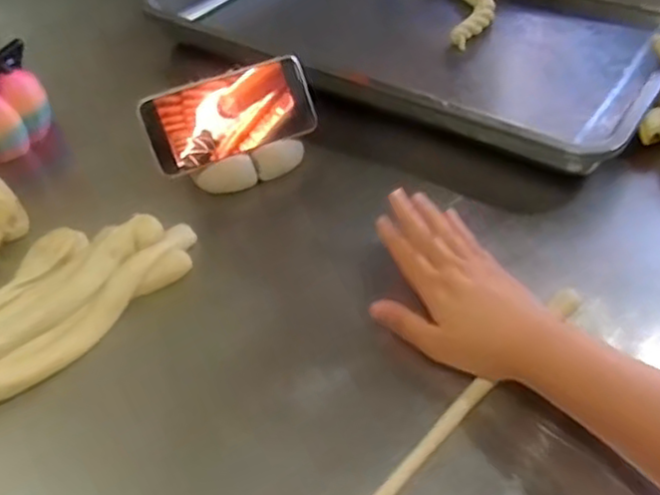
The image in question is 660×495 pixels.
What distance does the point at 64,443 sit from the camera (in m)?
0.464

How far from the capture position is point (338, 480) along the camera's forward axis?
17.21 inches

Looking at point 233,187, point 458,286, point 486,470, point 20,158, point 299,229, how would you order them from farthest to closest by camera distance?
point 20,158 → point 233,187 → point 299,229 → point 458,286 → point 486,470

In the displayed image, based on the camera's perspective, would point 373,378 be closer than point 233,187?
Yes

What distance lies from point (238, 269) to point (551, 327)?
0.808 feet

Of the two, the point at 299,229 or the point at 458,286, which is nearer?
the point at 458,286

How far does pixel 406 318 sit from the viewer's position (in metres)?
0.488

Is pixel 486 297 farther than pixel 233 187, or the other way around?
pixel 233 187

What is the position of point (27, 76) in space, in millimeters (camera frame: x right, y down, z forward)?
(-302, -171, 704)

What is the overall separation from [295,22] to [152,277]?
572 mm

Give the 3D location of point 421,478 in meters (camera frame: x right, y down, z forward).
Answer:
(0.057, 0.143, 0.427)

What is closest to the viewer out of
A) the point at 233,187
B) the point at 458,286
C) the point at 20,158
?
the point at 458,286

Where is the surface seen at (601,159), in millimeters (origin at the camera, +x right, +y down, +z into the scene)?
(234, -76, 580)

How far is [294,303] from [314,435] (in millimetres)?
105

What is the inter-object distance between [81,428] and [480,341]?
273 millimetres

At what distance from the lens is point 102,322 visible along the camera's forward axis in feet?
1.738

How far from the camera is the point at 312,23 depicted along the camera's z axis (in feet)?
3.331

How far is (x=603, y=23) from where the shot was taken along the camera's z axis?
798 millimetres

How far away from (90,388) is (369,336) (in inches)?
7.85

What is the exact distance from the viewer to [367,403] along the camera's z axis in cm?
47.1

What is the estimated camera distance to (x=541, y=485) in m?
0.426

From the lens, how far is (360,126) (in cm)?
71.5
